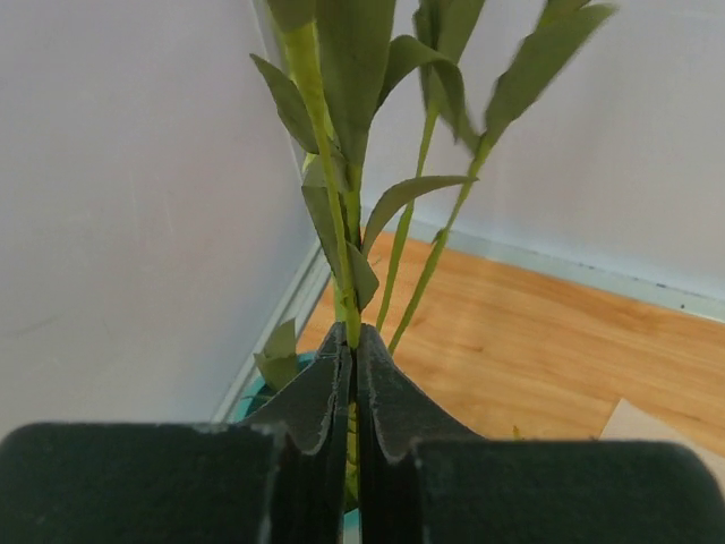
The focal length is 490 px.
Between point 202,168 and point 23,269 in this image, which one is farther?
point 202,168

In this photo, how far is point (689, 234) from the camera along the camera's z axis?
396mm

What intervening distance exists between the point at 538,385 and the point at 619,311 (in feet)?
0.348

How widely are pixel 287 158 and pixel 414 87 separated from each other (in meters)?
0.128

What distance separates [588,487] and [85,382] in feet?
1.087

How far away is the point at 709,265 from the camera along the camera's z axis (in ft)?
1.350

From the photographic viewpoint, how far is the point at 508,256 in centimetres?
48.5

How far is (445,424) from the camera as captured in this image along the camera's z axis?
80mm

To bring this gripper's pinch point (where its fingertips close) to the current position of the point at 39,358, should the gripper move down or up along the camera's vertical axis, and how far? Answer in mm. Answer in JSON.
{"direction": "down", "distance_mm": 29}

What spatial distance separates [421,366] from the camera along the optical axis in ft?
1.393

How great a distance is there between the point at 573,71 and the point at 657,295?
0.746 feet

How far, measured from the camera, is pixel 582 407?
0.390m

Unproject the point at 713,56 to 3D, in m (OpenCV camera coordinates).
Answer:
(0.208, -0.128, 0.290)

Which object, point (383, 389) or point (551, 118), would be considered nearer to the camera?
point (383, 389)

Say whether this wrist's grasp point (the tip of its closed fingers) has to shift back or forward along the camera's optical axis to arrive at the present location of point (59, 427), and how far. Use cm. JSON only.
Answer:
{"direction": "back", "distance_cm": 11.6}

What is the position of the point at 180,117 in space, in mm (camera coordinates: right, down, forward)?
(-118, -100, 315)

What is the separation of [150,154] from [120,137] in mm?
25

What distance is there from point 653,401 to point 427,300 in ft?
0.658

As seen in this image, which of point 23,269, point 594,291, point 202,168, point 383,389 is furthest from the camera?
point 594,291

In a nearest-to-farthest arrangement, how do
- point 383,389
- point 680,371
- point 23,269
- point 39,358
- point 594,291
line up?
point 383,389 → point 23,269 → point 39,358 → point 680,371 → point 594,291

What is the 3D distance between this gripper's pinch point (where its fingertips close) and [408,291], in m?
0.324

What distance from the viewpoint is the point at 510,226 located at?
18.73 inches

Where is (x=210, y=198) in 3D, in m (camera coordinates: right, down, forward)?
(-0.114, -0.055, 0.365)

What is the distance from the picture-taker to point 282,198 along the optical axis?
1.511ft

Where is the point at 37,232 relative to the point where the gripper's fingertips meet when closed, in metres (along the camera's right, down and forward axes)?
(-0.162, -0.039, 0.096)

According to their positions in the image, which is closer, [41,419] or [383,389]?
[383,389]

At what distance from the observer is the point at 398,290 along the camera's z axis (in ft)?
1.548
